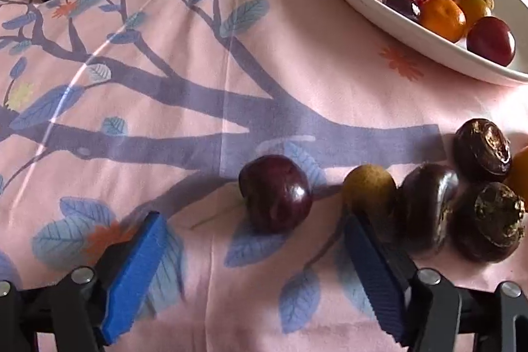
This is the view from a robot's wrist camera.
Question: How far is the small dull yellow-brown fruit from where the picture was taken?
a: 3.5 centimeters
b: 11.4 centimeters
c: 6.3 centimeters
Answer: b: 11.4 centimeters

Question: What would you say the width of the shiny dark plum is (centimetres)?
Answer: 2.5 centimeters

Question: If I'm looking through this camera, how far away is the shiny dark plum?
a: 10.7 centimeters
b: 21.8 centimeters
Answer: a: 10.7 centimeters

